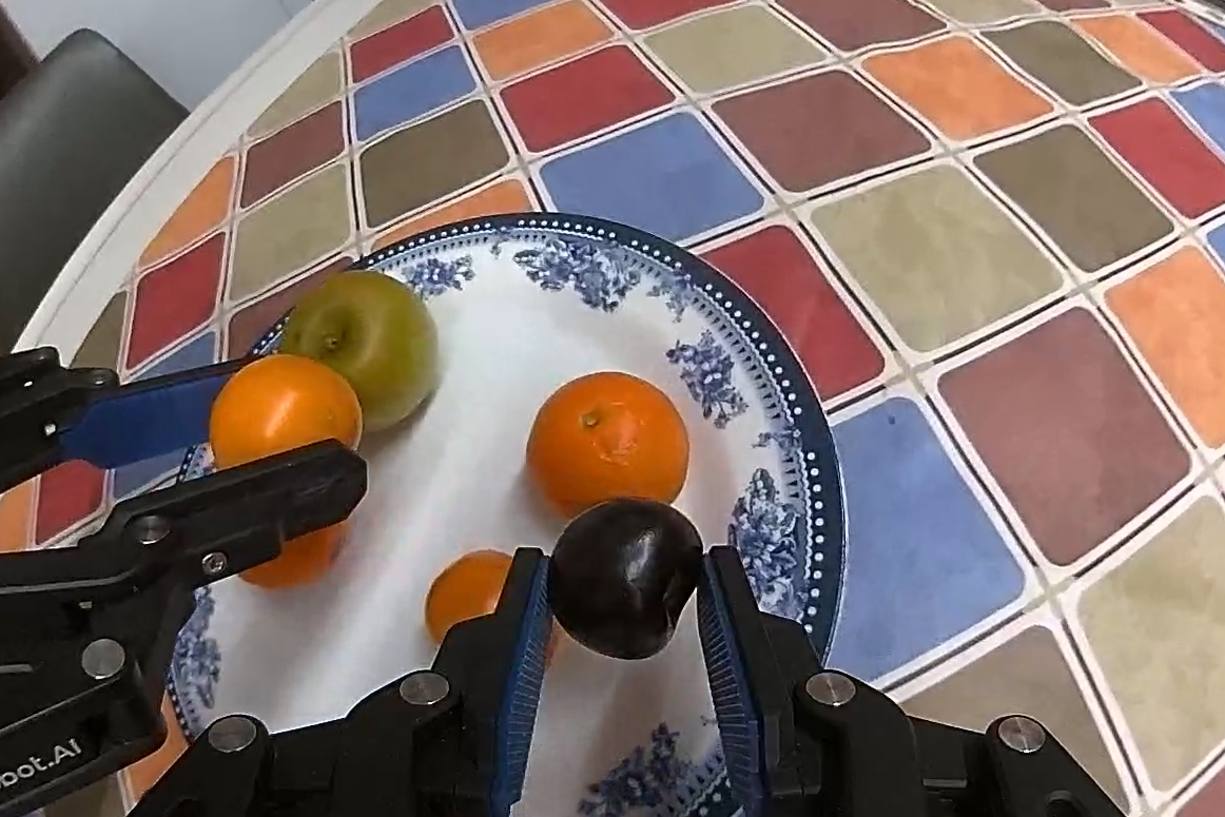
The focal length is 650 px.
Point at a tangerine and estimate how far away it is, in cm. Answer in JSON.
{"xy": [605, 439], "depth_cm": 14.7}
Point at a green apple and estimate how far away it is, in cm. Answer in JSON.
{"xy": [365, 325], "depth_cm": 16.8}
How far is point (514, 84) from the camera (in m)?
0.29
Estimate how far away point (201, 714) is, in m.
0.15
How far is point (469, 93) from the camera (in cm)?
29.4
